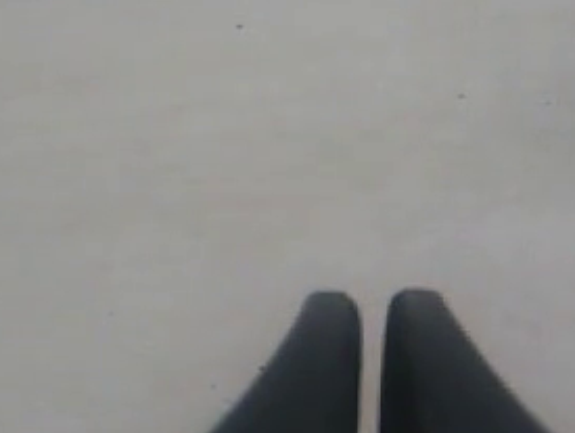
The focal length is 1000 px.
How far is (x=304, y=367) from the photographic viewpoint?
0.314 ft

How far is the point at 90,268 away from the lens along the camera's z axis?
0.397m

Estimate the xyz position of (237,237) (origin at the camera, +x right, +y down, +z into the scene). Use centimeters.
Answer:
(-2.0, 0.8, 40.1)

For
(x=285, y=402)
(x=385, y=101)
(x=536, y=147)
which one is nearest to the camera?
(x=285, y=402)

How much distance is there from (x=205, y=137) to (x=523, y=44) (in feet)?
0.534

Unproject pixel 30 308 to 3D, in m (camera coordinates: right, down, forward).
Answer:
(-0.093, 0.033, 0.384)

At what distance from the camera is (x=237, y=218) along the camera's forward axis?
40.9 cm

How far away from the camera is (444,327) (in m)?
0.105

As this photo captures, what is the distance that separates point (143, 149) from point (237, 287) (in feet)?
0.336

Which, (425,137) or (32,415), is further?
(425,137)

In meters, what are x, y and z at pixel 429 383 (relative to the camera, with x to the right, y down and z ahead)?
(0.013, 0.015, 0.092)

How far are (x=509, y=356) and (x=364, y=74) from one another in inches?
7.27

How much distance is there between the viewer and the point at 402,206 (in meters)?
0.403

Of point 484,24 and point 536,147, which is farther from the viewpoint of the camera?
point 484,24

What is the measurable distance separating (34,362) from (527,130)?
0.722ft

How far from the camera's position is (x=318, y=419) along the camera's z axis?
86 millimetres

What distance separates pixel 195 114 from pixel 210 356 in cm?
14.8

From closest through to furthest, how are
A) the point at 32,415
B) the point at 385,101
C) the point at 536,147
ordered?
the point at 32,415
the point at 536,147
the point at 385,101

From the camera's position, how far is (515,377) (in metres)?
0.332

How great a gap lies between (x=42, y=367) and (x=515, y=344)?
16.2cm

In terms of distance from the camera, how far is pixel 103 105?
0.481 meters

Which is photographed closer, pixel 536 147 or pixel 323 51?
pixel 536 147

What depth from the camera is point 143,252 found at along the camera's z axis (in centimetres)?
40.0
